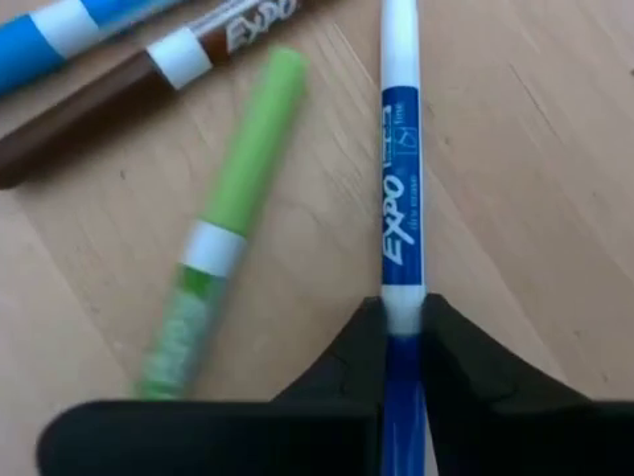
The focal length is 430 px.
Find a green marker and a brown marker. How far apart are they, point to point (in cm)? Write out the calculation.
Green marker: pixel (222, 229), depth ≈ 9.5 cm
Brown marker: pixel (145, 79), depth ≈ 9.7 cm
Gap in the image plane ≈ 3.8 cm
Depth gap = 9.7 - 9.5 = 0.2 cm
Total distance = √(gap in the image plane² + depth gap²) = √(3.8² + 0.2²) = 3.8 cm
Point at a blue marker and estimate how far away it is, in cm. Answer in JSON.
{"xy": [403, 270], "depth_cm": 9.3}
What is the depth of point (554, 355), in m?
0.108
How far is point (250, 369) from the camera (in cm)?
10.0
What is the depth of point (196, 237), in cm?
9.6
